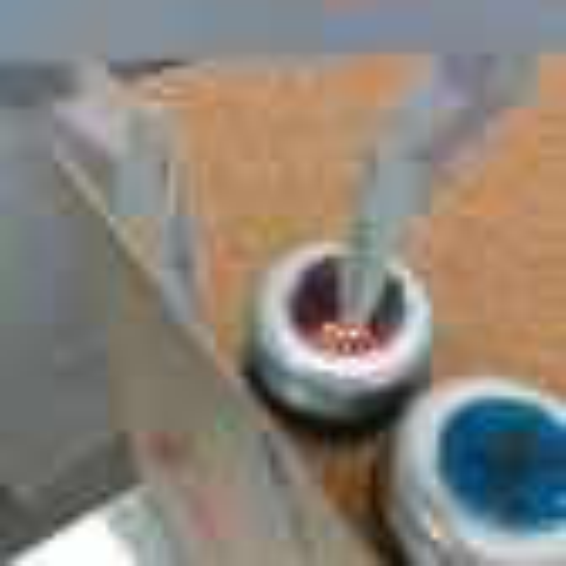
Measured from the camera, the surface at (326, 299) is 0.246 m away.
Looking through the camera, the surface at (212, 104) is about 0.385 m away.
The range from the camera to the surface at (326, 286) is 0.249 m.
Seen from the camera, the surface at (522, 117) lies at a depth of 0.385 m.
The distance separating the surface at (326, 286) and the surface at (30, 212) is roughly 1.076 m.
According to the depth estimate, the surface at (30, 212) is 1.216 m from the camera.
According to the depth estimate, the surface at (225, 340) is 0.287 m from the camera.
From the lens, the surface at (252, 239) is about 0.322 m away.
